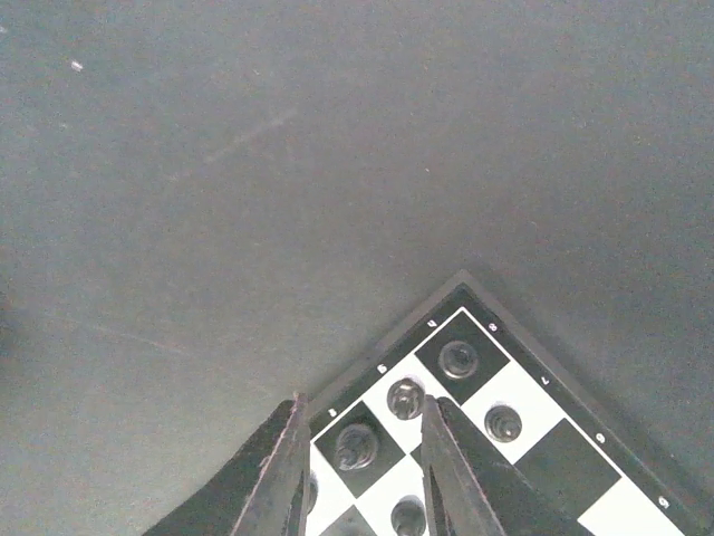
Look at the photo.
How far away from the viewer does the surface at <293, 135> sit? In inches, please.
around 10.4 in
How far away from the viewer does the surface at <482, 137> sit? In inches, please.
around 9.6 in
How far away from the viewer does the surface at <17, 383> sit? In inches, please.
around 10.0 in
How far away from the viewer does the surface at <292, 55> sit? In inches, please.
around 11.0 in
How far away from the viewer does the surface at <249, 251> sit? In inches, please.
around 9.8 in
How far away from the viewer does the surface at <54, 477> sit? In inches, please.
around 9.2 in
